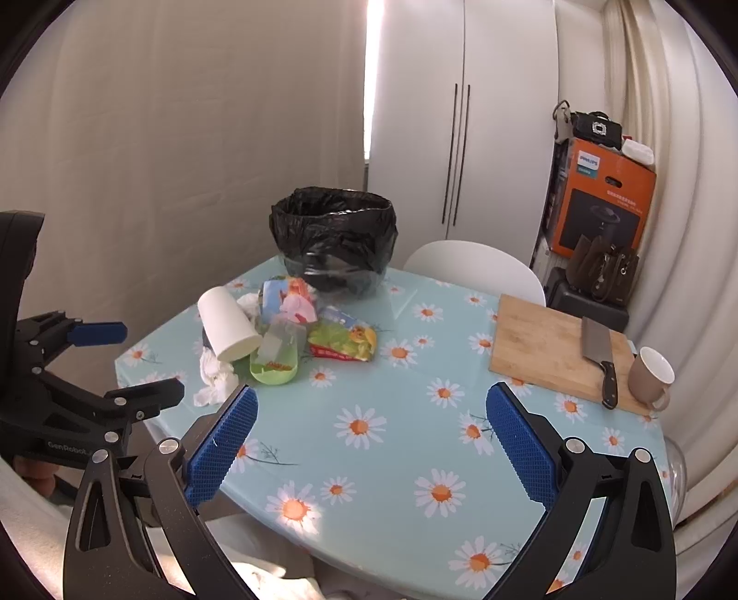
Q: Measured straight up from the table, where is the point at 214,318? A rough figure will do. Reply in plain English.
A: Its height is 11 cm.
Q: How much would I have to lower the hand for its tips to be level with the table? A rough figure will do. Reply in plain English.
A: The drop is 21 cm.
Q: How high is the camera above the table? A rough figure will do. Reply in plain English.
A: It's 31 cm up.
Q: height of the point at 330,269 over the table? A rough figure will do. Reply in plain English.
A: Its height is 9 cm.
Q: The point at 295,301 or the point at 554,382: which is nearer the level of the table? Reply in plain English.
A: The point at 554,382 is lower.
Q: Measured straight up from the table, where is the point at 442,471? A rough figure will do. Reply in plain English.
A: Its height is 0 cm.
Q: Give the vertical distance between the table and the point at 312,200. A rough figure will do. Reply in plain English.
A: Its height is 17 cm.
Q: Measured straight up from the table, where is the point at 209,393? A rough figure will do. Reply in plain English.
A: Its height is 0 cm.
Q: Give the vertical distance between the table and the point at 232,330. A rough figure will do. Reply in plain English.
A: Its height is 10 cm.
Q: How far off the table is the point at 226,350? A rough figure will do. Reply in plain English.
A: Its height is 9 cm.
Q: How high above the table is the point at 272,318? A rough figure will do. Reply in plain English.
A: It's 7 cm up.
